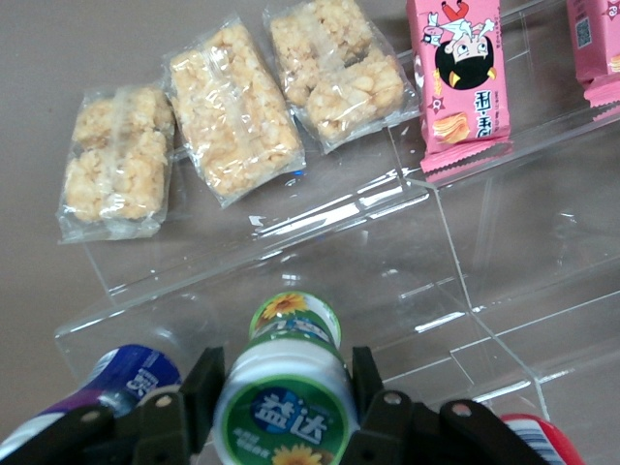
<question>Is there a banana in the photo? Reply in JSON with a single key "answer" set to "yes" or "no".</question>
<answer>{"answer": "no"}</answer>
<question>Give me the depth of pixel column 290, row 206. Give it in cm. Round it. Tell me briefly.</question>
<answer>Somewhere near 29 centimetres.</answer>
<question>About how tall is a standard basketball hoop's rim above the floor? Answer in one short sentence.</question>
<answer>A standard basketball rim is about 3.05 metres (10 feet) above the floor.</answer>
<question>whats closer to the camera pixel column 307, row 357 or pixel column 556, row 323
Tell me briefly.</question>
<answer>Pixel column 307, row 357 is closer.</answer>
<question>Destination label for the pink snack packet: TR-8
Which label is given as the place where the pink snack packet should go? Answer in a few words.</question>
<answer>TR-8</answer>
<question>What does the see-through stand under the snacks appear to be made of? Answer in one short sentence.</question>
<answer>It appears to be made of clear plastic, such as acrylic.</answer>
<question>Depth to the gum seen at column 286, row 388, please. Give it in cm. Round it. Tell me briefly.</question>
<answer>Its depth is about 13 centimetres.</answer>
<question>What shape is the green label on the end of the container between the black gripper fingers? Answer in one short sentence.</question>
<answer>The label is round.</answer>
